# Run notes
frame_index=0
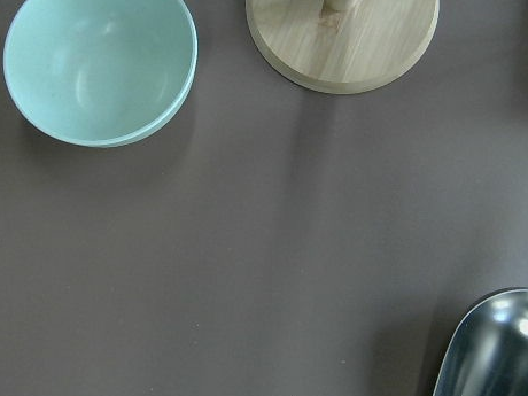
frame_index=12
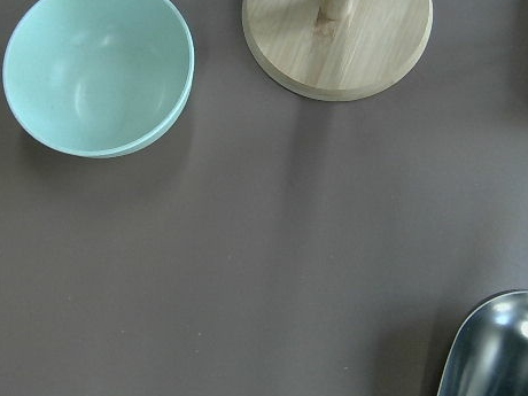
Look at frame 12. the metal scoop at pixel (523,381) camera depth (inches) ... 13.5
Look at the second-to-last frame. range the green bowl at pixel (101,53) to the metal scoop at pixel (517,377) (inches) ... 14.7
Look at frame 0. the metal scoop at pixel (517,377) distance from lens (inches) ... 13.6
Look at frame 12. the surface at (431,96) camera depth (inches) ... 16.2
